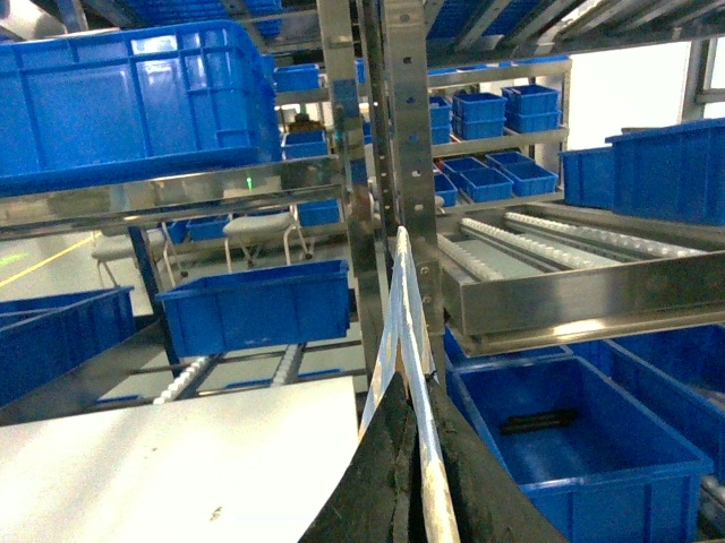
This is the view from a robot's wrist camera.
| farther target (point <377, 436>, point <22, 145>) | Point <22, 145> |
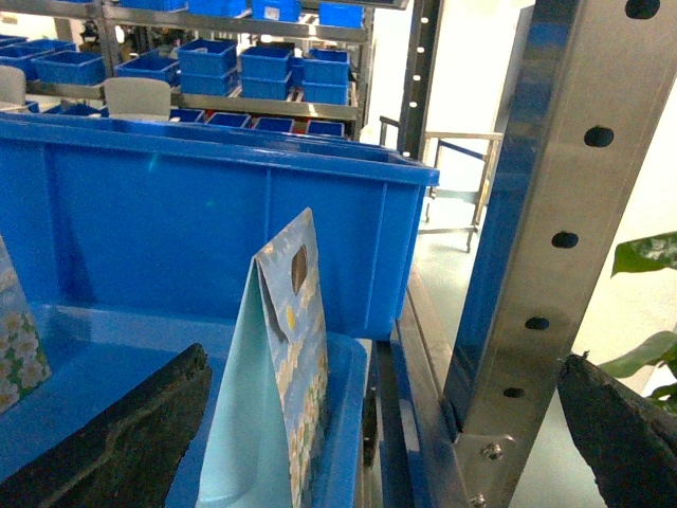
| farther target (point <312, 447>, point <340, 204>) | Point <340, 204> |
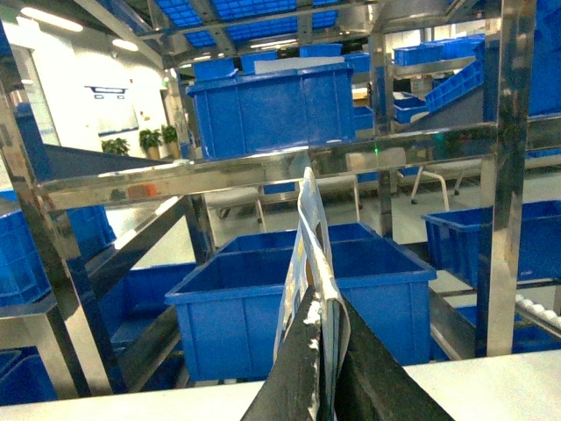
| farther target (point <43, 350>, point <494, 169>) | Point <43, 350> |
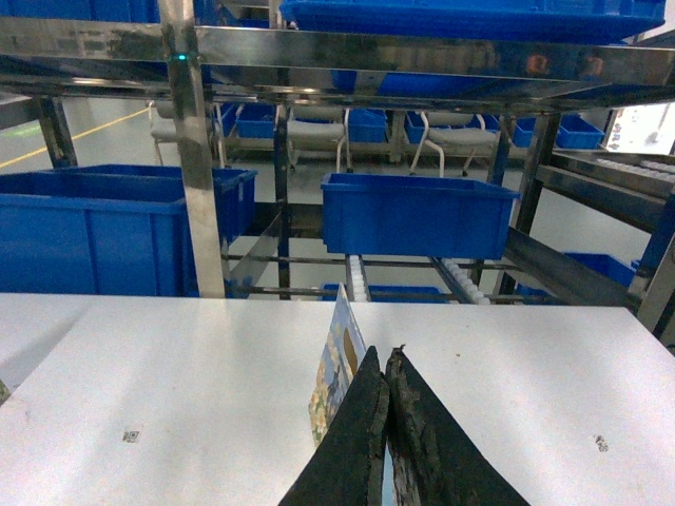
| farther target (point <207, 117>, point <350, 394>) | Point <207, 117> |
